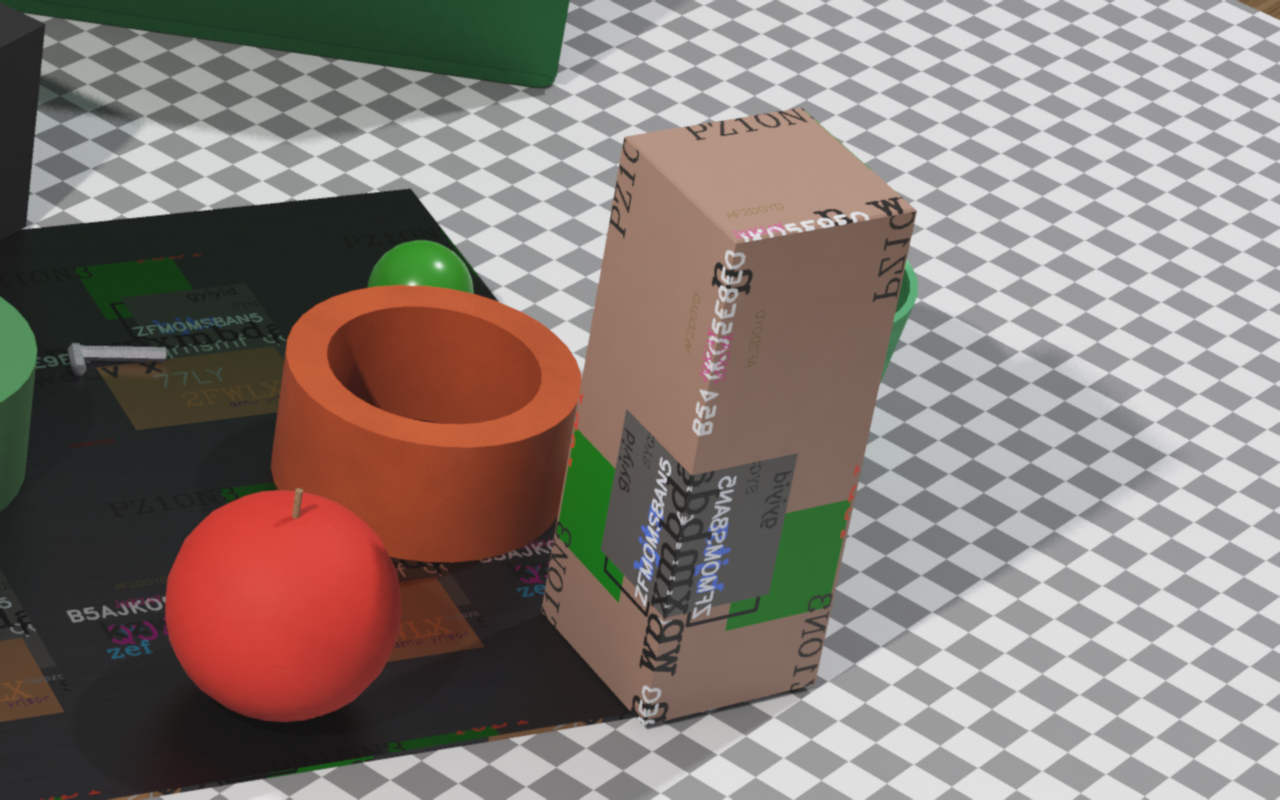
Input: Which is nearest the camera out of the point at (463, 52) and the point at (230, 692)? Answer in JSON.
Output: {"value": "point at (230, 692)"}
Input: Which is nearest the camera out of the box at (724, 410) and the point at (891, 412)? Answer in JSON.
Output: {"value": "box at (724, 410)"}
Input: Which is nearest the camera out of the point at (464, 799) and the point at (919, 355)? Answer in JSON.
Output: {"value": "point at (464, 799)"}
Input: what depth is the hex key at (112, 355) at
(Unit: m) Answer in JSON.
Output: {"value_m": 1.65}
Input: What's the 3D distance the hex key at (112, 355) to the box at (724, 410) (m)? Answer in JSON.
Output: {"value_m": 0.30}
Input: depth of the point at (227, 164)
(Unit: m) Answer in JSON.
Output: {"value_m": 1.78}
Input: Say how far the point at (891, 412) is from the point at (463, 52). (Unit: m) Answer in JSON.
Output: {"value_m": 0.27}
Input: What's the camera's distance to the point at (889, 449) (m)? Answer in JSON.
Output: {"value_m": 1.68}
